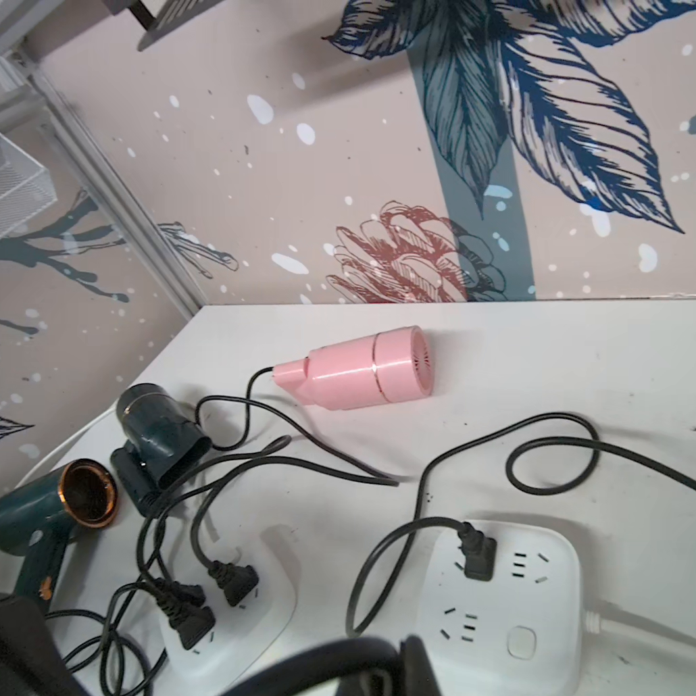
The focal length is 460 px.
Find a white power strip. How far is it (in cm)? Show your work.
Location: (496, 629)
Opposite edges: (419, 605), (580, 618)
Span in the image = sqrt((580 - 419)^2 + (618 - 605)^2) = 162 px
True span: about 9.8 cm
Distance from the camera = focal length * true span / span in the image = 460 * 9.8 / 162 = 27.8 cm
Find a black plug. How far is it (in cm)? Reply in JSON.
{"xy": [478, 547], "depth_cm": 28.5}
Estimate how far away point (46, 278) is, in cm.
68.5
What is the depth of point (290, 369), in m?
0.472
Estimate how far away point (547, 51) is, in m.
0.377
